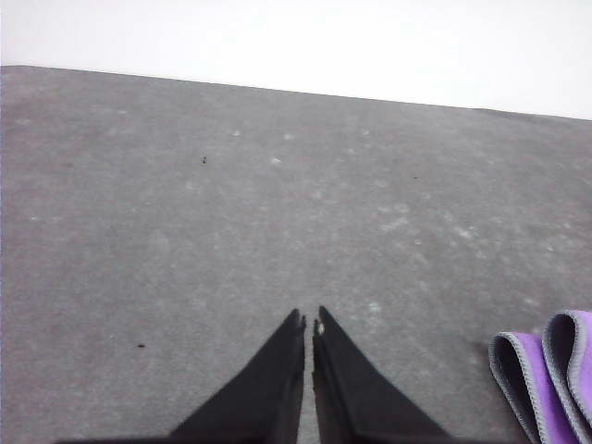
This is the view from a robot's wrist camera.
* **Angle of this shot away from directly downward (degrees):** 57
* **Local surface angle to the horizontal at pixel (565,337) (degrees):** 64
